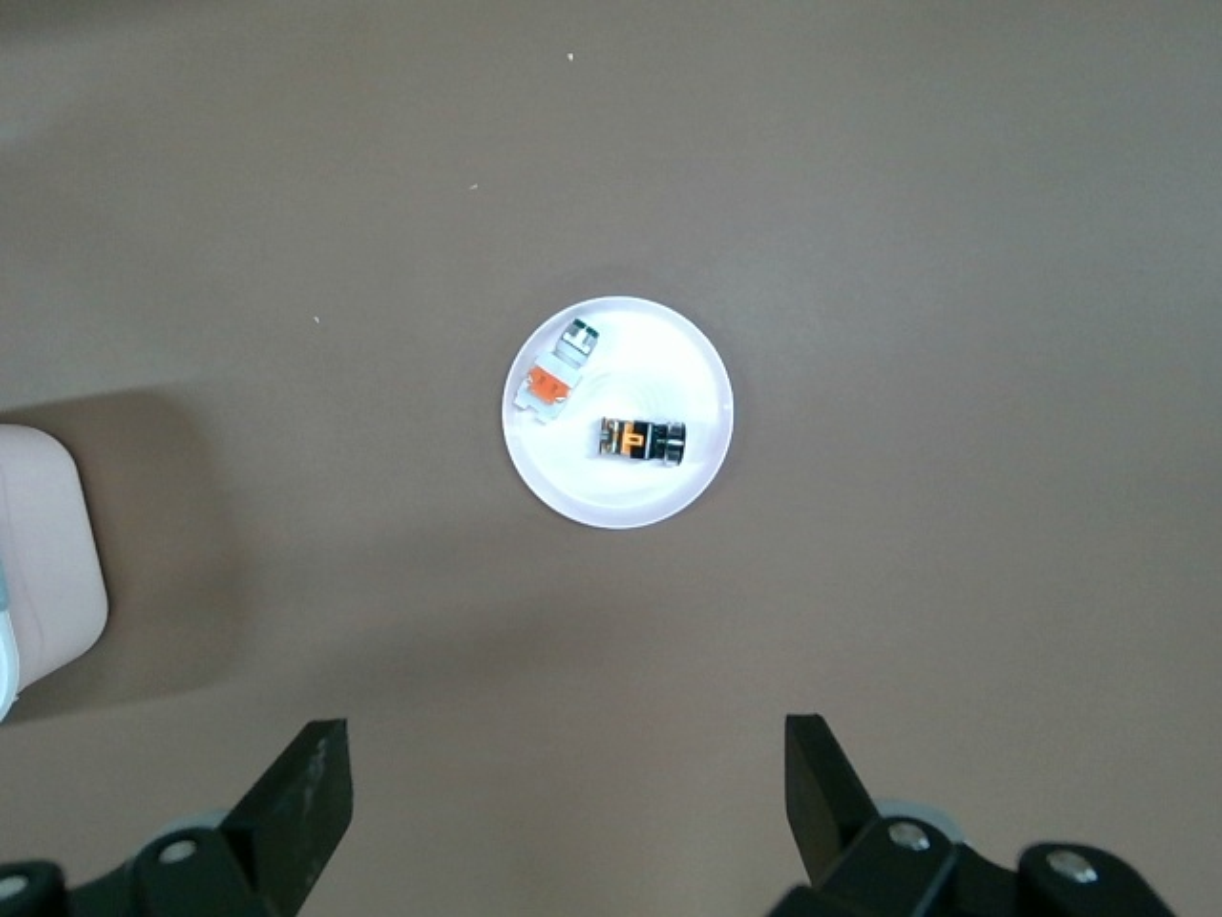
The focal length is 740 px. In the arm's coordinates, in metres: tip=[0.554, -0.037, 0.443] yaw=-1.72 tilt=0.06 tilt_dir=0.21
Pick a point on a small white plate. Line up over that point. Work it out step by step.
Small white plate: at (631, 501)
Going straight down, the gripper lands at: (609, 503)
Gap right in the picture ~ 0.017 m
Gap up in the picture ~ 0.002 m
Picture right, in the arm's axes = (cos(yaw), sin(yaw)) = (cos(-1.72), sin(-1.72)) = (-0.149, -0.989)
Picture up, in the arm's axes = (-sin(yaw), cos(yaw)) = (0.989, -0.149)
Move = gap right * picture right + gap up * picture up = 0.017 * (-0.149, -0.989) + 0.002 * (0.989, -0.149) = (-0.001, -0.017) m
Goal = tip + move = (0.554, -0.037) + (-0.001, -0.017) = (0.553, -0.054) m
Distance to move = sqrt((-0.001)**2 + (-0.017)**2) = 0.017 m
Lined up before moving (within 0.02 m)? 0.017 < 0.02, so yes
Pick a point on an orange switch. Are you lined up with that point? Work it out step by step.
Orange switch: at (640, 440)
Going straight down, the gripper lands at: (609, 503)
Gap right in the picture ~ 0.025 m
Gap up in the picture ~ 0.052 m
Picture right, in the arm's axes = (cos(yaw), sin(yaw)) = (cos(-1.72), sin(-1.72)) = (-0.149, -0.989)
Picture up, in the arm's axes = (-sin(yaw), cos(yaw)) = (0.989, -0.149)
Move = gap right * picture right + gap up * picture up = 0.025 * (-0.149, -0.989) + 0.052 * (0.989, -0.149) = (0.048, -0.032) m
Goal = tip + move = (0.554, -0.037) + (0.048, -0.032) = (0.602, -0.069) m
Distance to move = sqrt(0.048**2 + (-0.032)**2) = 0.058 m
Lined up (within 0.02 m)? 0.058 >= 0.02, so no
